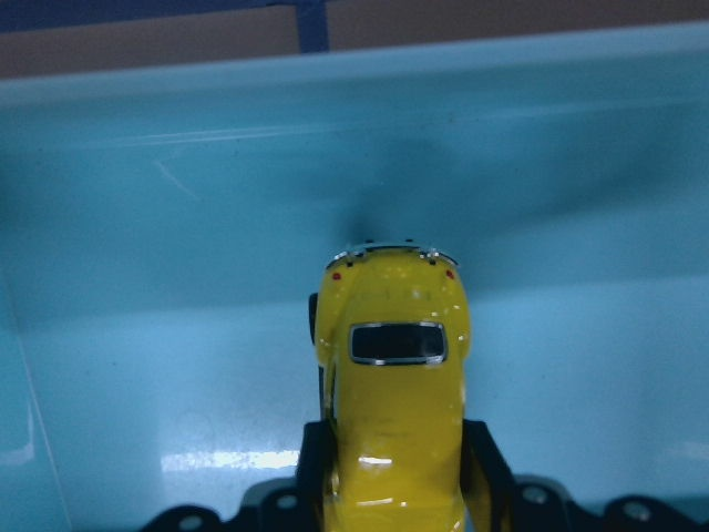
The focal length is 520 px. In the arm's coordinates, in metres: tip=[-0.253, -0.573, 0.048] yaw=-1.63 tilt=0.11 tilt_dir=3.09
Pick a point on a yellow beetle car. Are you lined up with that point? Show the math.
Yellow beetle car: at (390, 318)
Spot straight below the gripper: (394, 451)
Offset right in the picture ≈ -0.002 m
Offset up in the picture ≈ 0.046 m
Picture right, in the arm's axes = (cos(yaw), sin(yaw)) = (cos(-1.63), sin(-1.63)) = (-0.059, -0.998)
Picture up, in the arm's axes = (-sin(yaw), cos(yaw)) = (0.998, -0.059)
Move = offset right × picture right + offset up × picture up = -0.002 × (-0.059, -0.998) + 0.046 × (0.998, -0.059) = (0.046, -0.001) m
Target = tip + move = (-0.253, -0.573) + (0.046, -0.001) = (-0.207, -0.574) m
Length of the move = √(0.046² + (-0.001)²) = 0.046 m
Lined up (within 0.02 m)? 0.046 ≥ 0.02, so no
